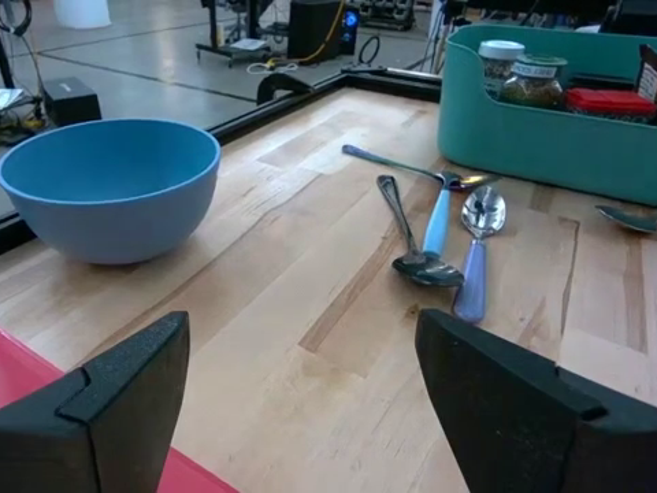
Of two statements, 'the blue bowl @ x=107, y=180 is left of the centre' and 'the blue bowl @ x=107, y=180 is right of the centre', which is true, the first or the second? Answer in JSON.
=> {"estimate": "the first"}
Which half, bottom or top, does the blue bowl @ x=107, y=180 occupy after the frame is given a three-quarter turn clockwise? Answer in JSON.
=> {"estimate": "bottom"}
